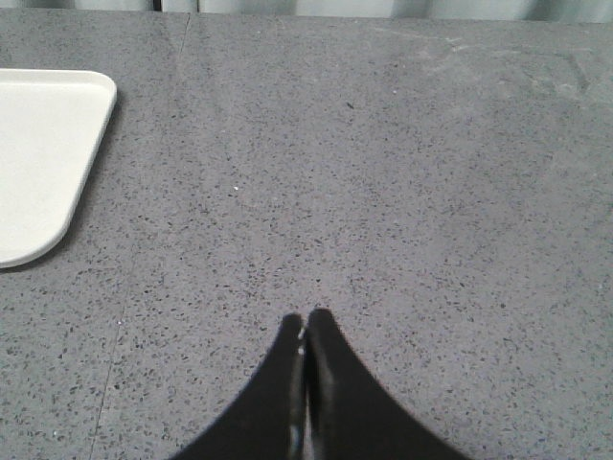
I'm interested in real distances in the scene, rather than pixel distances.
(1) Pixel 258,400 and pixel 488,272: distance?
Solution: 10.8 inches
(2) Pixel 556,379 and pixel 55,39: distance?
Solution: 21.3 inches
(3) Pixel 384,125 and pixel 386,154: distance?
Solution: 1.7 inches
(4) Is it the case that pixel 55,39 is closer to the camera than pixel 556,379? (yes/no)
Solution: No
